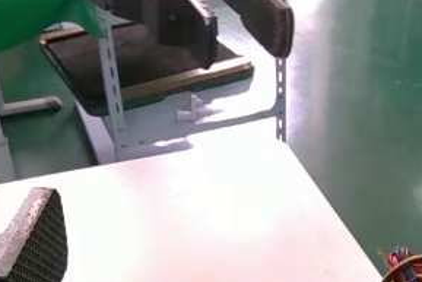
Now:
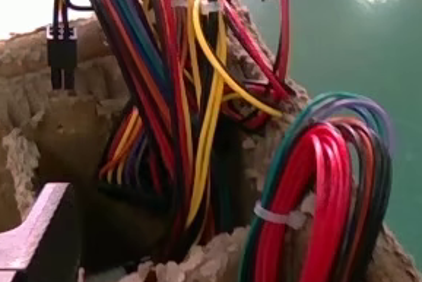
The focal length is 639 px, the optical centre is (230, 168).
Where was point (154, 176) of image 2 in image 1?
out of view
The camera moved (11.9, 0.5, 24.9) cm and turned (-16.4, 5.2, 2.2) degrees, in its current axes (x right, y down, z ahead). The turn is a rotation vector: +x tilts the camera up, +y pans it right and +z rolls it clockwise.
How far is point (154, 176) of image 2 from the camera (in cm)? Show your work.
Same point in image 1: out of view, so can't triangulate
Depth ≈ 24.5 cm
